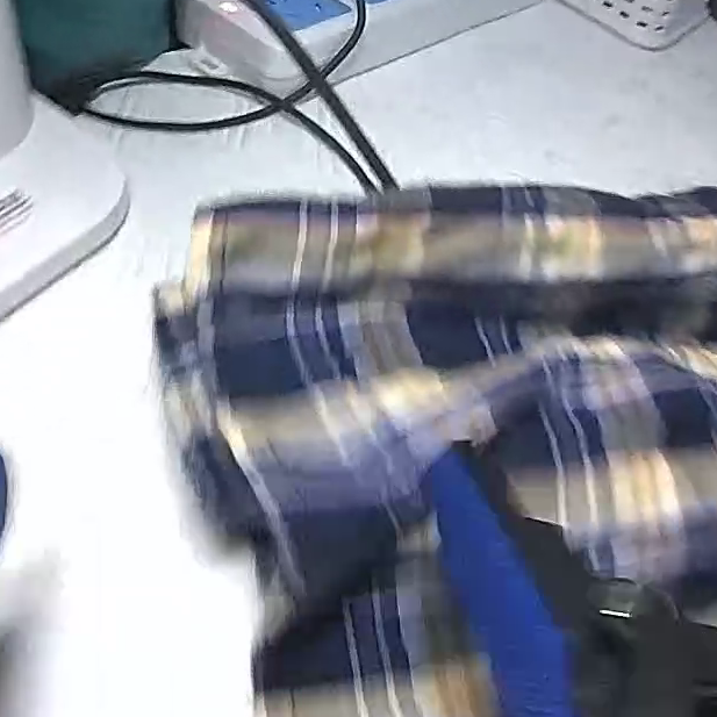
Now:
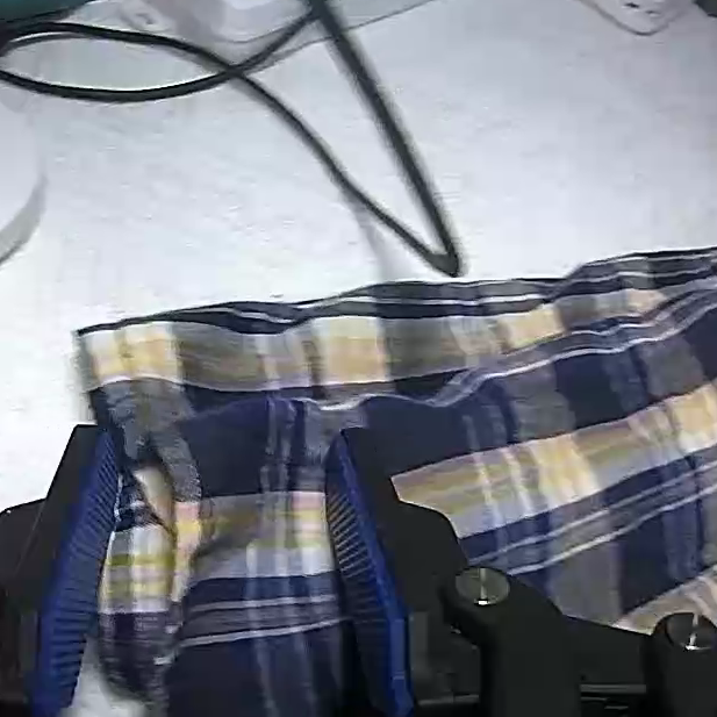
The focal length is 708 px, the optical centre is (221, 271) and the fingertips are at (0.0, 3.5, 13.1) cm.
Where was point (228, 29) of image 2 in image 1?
[275, 70]
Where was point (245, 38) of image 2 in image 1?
[290, 76]
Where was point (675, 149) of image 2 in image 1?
[690, 151]
